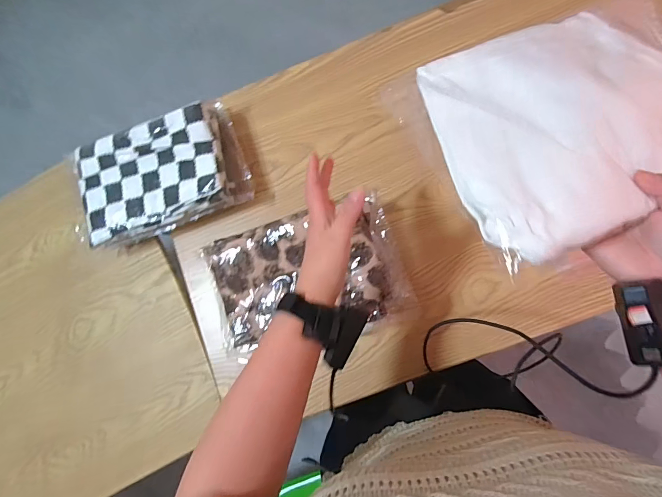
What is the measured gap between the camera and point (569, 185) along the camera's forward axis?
296 millimetres

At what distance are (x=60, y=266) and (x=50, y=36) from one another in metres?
1.52

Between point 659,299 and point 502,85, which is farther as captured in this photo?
point 502,85

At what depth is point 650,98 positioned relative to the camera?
332mm

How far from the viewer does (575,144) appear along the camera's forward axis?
308 millimetres

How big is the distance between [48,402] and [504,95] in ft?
2.91

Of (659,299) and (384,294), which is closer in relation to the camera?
(659,299)

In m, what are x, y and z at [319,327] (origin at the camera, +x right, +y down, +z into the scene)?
(-0.010, 0.077, 0.364)

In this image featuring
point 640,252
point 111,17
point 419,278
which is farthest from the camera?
point 111,17

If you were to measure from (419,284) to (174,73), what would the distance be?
1676 millimetres

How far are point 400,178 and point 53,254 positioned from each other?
69.2 cm

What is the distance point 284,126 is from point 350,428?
1.688ft

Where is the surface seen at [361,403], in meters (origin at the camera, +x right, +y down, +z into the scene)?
(0.050, 0.253, 0.609)

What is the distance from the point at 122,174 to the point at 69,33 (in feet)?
5.11

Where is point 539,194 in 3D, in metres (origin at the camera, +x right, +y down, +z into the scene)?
(0.169, -0.044, 0.296)

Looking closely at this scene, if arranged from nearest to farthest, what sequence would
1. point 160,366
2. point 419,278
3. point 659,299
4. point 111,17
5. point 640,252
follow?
point 659,299
point 640,252
point 419,278
point 160,366
point 111,17

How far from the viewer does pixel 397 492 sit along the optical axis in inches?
8.83

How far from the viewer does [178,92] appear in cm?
179.5

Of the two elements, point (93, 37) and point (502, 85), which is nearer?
point (502, 85)

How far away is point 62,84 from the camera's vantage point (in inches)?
69.47

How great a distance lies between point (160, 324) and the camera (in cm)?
69.9

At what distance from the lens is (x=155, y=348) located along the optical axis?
697 mm

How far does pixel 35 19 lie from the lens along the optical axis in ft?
5.53
